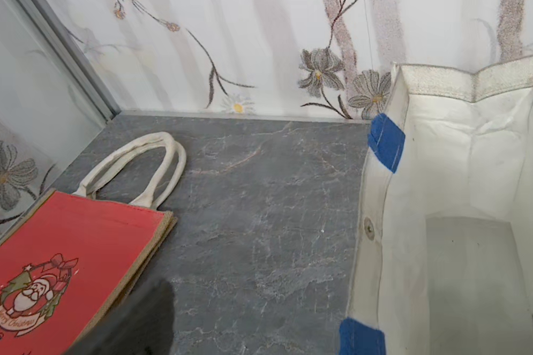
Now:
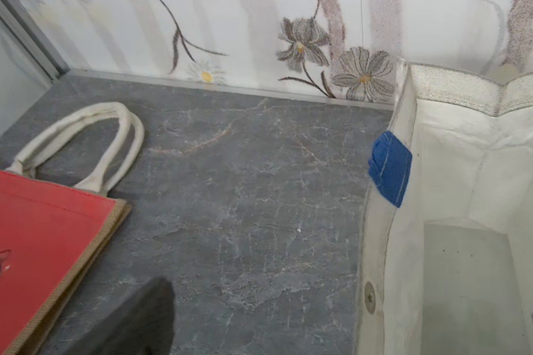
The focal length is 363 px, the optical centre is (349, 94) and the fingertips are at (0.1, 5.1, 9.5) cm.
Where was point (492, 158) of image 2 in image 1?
[479, 143]
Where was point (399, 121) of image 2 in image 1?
[392, 107]
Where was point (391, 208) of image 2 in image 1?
[388, 172]
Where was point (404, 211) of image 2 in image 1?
[400, 176]
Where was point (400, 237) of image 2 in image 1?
[399, 199]
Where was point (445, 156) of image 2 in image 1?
[440, 145]
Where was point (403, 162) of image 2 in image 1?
[397, 137]
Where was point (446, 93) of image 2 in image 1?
[432, 87]
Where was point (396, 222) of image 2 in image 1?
[393, 185]
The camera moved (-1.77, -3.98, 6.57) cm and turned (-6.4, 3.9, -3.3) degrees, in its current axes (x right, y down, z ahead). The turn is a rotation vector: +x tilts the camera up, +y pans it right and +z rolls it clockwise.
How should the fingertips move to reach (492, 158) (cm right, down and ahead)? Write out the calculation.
In image 1: (479, 143)
Lens distortion: small
Corrected for the turn = (479, 143) rotated by (6.4, -3.9, 3.3) degrees = (449, 108)
Parallax in y = 108 - 158 = -50 px
Pixels from centre = 108 - 94 = 14 px
Depth = (focal length · move down - pixels from centre · move ahead) / parallax = (363 · (-3.98) - 14 · 6.57) / (-50) = (-1444.74 - 91.98) / (-50) = -1536.72 / (-50) = 30.7 cm
Right of the camera ≈ 12.0 cm
Down from the camera ≈ 5.0 cm
From the fingertips = (right, down, depth) - fingertips = (12.0, 5.0, 30.7) - (0.1, 5.1, 9.5) = (11.9, -0.1, 21.2) cm
Between the fingers? no
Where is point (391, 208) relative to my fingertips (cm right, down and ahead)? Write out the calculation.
In image 1: (388, 172)
Lens distortion: small
Corrected for the turn = (388, 172) rotated by (6.4, -3.9, 3.3) degrees = (359, 132)
Parallax in y = 132 - 208 = -76 px
Pixels from centre = 132 - 94 = 38 px
Depth = (focal length · move down - pixels from centre · move ahead) / parallax = (363 · (-3.98) - 38 · 6.57) / (-76) = (-1444.74 - 249.66) / (-76) = -1694.4 / (-76) = 22.3 cm
Right of the camera ≈ 2.6 cm
Down from the camera ≈ 6.5 cm
From the fingertips = (right, down, depth) - fingertips = (2.6, 6.5, 22.3) - (0.1, 5.1, 9.5) = (2.5, 1.4, 12.8) cm
Between the fingers? no
